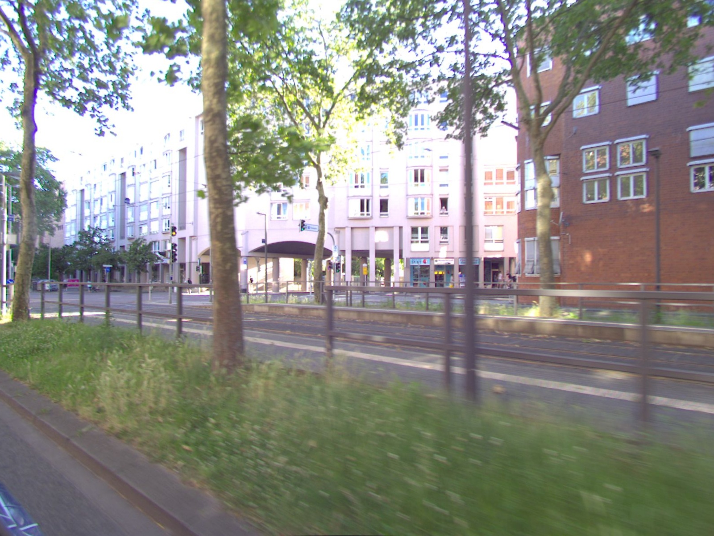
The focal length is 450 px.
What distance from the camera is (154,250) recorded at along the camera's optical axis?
59.4 meters

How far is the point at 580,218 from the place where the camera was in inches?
1042

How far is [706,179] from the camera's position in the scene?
25.4 meters

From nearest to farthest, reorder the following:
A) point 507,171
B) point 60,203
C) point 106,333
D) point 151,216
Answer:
point 106,333 < point 507,171 < point 60,203 < point 151,216

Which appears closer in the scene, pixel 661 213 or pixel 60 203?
pixel 661 213

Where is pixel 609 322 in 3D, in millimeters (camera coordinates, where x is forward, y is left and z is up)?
(11182, -6244, -1316)

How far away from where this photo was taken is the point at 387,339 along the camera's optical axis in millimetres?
10584

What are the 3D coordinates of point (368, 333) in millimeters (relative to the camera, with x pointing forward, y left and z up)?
(11738, -311, -1673)

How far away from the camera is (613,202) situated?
25408 millimetres

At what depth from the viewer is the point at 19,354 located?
7.20 m

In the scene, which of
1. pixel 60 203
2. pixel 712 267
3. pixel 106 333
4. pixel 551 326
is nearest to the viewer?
pixel 106 333

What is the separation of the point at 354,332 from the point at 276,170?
261 inches

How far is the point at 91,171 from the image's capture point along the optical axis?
75.1 meters

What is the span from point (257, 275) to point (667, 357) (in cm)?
5400

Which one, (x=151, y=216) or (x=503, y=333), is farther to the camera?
(x=151, y=216)

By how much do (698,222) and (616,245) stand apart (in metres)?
3.74

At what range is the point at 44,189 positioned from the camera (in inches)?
1959

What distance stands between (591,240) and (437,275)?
22665 millimetres

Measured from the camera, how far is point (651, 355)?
336 inches

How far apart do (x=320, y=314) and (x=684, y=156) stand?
20.8 metres

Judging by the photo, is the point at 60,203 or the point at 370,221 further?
the point at 60,203

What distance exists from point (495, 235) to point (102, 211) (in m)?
62.4

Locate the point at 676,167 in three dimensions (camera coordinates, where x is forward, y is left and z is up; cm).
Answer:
(2356, -1659, 507)
